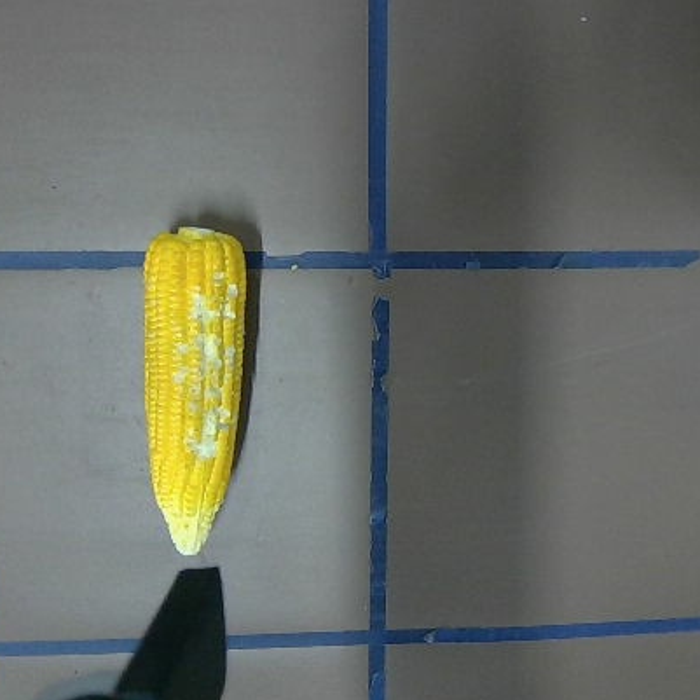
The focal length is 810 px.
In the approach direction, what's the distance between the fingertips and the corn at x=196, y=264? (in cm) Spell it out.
twenty-five centimetres
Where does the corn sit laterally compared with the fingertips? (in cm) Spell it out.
twelve centimetres left
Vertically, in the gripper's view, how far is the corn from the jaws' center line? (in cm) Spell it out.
four centimetres up
